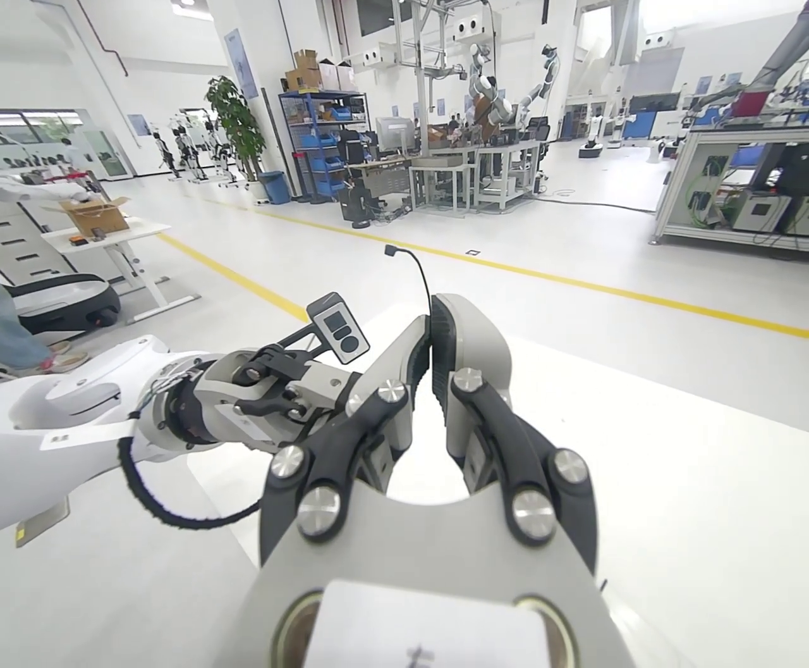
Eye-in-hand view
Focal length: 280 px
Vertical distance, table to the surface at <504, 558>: 0.37 meters
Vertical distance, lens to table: 0.44 meters
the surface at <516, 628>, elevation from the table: 0.38 meters
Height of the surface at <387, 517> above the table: 0.37 meters
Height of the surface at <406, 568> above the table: 0.37 meters
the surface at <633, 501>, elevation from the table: 0.00 meters
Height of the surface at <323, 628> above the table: 0.38 meters
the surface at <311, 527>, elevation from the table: 0.38 meters
